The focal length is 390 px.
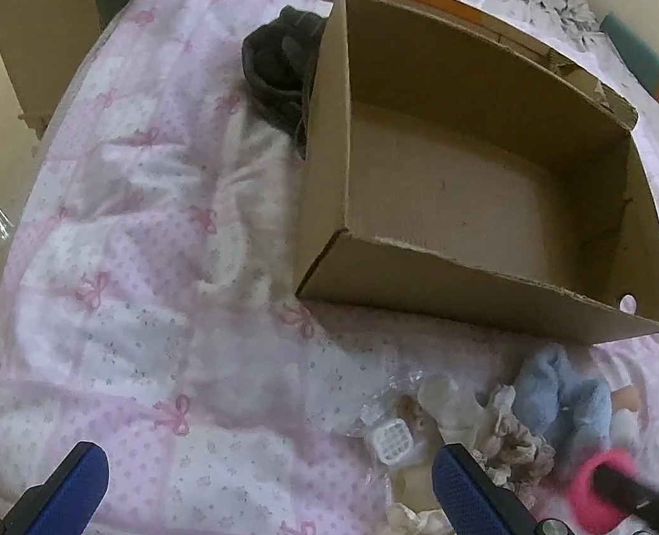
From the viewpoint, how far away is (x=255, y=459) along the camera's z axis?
0.582 ft

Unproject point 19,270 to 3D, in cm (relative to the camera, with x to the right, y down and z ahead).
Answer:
(-21.9, -0.7, 21.4)

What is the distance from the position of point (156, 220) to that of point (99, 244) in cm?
4.1

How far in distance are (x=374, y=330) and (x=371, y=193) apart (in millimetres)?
105

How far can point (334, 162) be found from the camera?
17.5cm

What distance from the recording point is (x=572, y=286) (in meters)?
0.31

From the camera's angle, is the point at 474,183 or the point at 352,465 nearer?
the point at 352,465

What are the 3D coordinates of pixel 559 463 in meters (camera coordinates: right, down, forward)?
(0.162, 0.121, 0.204)

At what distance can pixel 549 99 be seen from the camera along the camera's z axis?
26.9cm

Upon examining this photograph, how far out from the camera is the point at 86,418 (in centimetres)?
15.9

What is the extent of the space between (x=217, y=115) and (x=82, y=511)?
0.30 meters

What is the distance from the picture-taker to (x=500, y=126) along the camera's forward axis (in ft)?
1.03

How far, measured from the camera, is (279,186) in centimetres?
27.8

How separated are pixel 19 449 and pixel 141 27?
1.336 feet

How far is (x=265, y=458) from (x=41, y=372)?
13.5 cm

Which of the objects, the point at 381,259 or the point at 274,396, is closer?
the point at 381,259

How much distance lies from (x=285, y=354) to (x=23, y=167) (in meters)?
1.07

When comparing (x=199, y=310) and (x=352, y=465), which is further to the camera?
(x=199, y=310)

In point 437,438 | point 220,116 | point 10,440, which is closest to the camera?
point 10,440

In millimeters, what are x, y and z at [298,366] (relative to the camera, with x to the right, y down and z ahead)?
(-16, 54, 206)

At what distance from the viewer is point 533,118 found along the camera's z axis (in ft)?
0.97

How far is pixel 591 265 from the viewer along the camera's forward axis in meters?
0.32

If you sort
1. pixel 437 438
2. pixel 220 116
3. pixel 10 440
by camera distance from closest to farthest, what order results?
pixel 10 440 < pixel 437 438 < pixel 220 116
